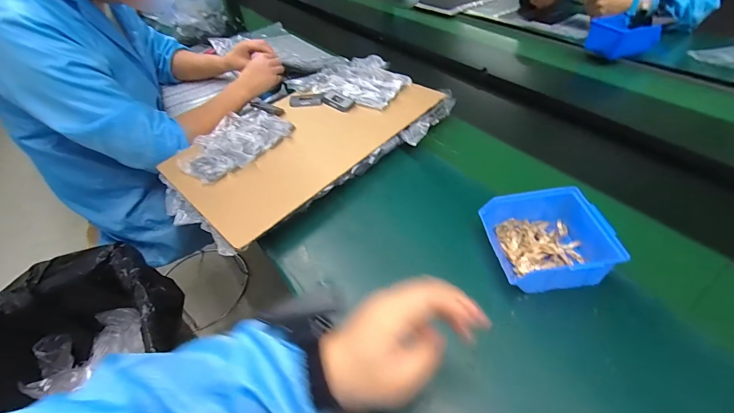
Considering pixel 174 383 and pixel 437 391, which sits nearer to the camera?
pixel 174 383

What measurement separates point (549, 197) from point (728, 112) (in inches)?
25.00

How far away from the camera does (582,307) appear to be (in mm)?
405

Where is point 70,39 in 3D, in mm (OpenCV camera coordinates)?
(-473, -265, 523)

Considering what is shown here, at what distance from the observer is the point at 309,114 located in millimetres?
681

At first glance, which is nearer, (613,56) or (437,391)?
(437,391)

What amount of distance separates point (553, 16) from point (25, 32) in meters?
1.34

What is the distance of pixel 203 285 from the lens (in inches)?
57.43

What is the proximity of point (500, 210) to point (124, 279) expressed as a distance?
71.9 centimetres

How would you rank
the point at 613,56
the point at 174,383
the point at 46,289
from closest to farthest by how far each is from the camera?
the point at 174,383 < the point at 46,289 < the point at 613,56

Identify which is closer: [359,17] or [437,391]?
[437,391]

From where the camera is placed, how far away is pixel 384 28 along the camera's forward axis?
1.59 meters

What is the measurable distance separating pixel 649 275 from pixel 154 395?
0.56 metres

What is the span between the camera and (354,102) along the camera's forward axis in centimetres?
68.2

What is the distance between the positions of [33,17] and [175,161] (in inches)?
10.80

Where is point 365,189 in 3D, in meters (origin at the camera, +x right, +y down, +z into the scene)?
(-0.003, -0.030, 0.580)

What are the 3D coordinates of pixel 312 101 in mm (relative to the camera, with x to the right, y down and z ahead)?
(-117, -225, 706)

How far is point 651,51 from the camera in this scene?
1034 millimetres

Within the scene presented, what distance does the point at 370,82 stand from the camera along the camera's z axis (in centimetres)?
71.9

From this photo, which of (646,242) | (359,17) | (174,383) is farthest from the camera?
(359,17)

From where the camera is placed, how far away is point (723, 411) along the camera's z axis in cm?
31.8

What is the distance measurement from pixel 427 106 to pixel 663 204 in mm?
495

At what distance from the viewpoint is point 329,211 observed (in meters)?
0.55
